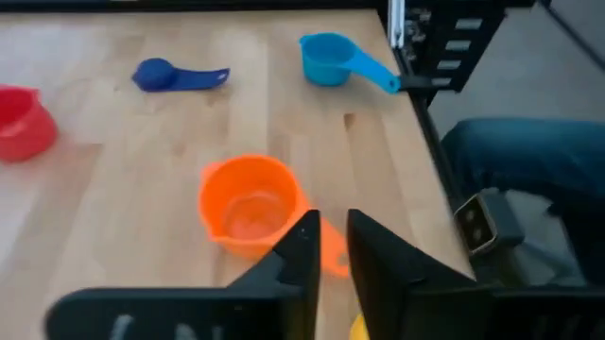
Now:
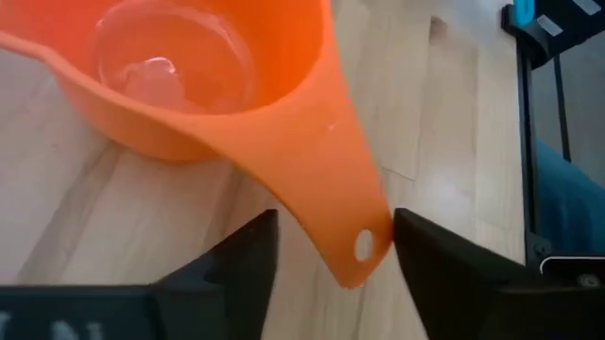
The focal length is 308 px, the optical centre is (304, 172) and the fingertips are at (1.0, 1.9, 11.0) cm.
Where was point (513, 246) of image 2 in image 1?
[438, 216]
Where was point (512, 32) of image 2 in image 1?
[404, 89]
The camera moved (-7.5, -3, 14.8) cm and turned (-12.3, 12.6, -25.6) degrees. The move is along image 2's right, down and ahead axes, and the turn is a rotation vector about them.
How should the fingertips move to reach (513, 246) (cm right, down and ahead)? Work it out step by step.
In image 1: (438, 216)
Lens distortion: small
Corrected for the turn = (438, 216) rotated by (12.3, -12.6, 25.6) degrees = (348, 186)
Parallax in x = 348 - 513 = -165 px
Pixels from centre = 348 - 304 = 44 px
Depth = (focal length × move right - pixels from centre × move ahead) / parallax = (308 × (-7.5) - 44 × 14.8) / (-165) = (-2310 - 651.2) / (-165) = -2961.2 / (-165) = 17.9 cm
Right of the camera ≈ 12.3 cm
Down from the camera ≈ 4.3 cm
From the fingertips = (right, down, depth) - fingertips = (12.3, 4.3, 17.9) - (1.0, 1.9, 11.0) = (11.3, 2.4, 6.9) cm
Is that point where the fingertips would close? no
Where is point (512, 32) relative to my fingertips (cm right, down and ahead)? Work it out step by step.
In image 1: (404, 89)
Lens distortion: small
Corrected for the turn = (404, 89) rotated by (12.3, -12.6, 25.6) degrees = (379, 61)
Parallax in x = 379 - 512 = -133 px
Pixels from centre = 379 - 304 = 75 px
Depth = (focal length × move right - pixels from centre × move ahead) / parallax = (308 × (-7.5) - 75 × 14.8) / (-133) = (-2310 - 1110) / (-133) = -3420 / (-133) = 25.7 cm
Right of the camera ≈ 17.6 cm
Down from the camera ≈ -11.9 cm
From the fingertips = (right, down, depth) - fingertips = (17.6, -11.9, 25.7) - (1.0, 1.9, 11.0) = (16.6, -13.8, 14.7) cm
Is that point where the fingertips would close? no
